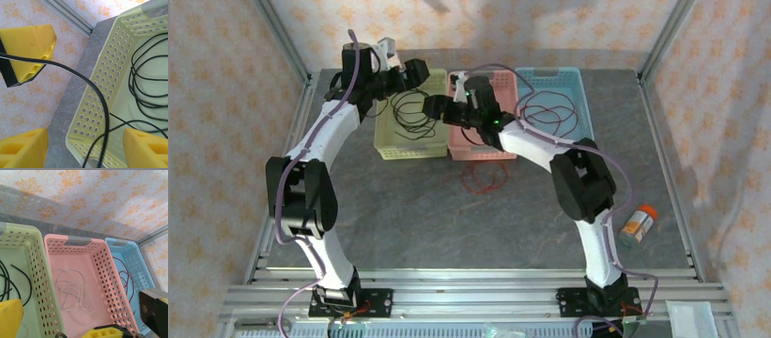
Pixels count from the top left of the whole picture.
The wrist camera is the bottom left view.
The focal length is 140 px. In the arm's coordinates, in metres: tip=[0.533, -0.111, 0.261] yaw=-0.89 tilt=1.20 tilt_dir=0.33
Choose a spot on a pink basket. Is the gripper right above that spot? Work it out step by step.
Pink basket: pixel (77, 241)
Spot straight below the gripper: (1, 332)
Gap right in the picture ~ 0.097 m
Gap up in the picture ~ 0.209 m
Picture right, in the arm's axes = (cos(yaw), sin(yaw)) = (cos(-0.89), sin(-0.89)) = (0.629, -0.777)
Picture up, in the arm's axes = (-sin(yaw), cos(yaw)) = (0.777, 0.629)
Move = gap right * picture right + gap up * picture up = 0.097 * (0.629, -0.777) + 0.209 * (0.777, 0.629) = (0.223, 0.056) m
Target = tip + move = (0.533, -0.111) + (0.223, 0.056) = (0.756, -0.055) m
Distance to move = sqrt(0.223**2 + 0.056**2) = 0.230 m
Lined up (within 0.02 m)? 0.230 >= 0.02, so no
